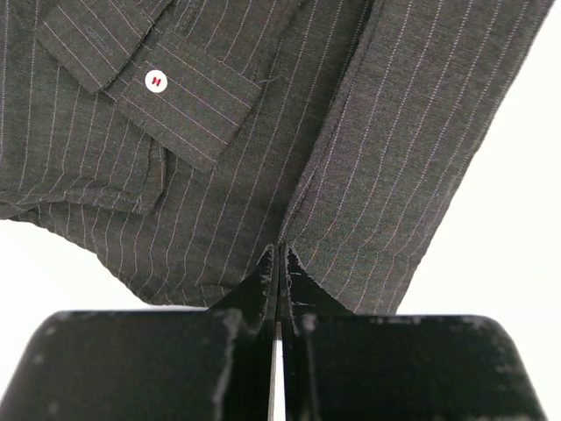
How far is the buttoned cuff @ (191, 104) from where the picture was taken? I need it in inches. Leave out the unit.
7.1

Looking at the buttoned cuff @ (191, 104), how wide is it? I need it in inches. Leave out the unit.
2.5

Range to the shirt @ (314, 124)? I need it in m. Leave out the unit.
0.183

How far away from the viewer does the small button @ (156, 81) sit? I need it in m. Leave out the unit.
0.184

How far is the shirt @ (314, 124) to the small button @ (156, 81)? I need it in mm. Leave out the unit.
88

